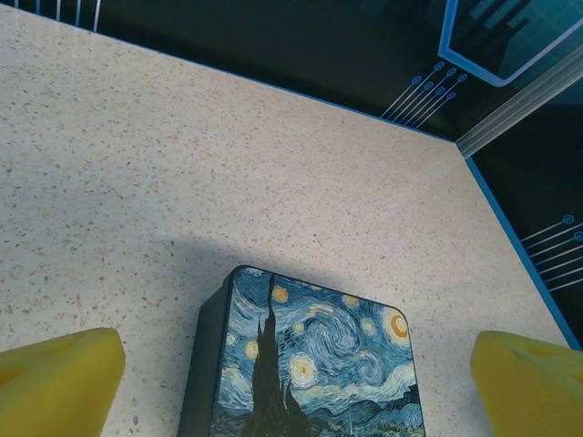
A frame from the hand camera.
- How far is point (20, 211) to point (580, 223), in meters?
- 0.861 m
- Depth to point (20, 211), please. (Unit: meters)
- 0.270 m
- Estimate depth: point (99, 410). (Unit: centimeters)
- 8.4 cm
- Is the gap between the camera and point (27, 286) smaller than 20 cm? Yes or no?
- no
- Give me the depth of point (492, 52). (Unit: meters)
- 0.627 m
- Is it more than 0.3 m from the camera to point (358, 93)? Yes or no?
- yes
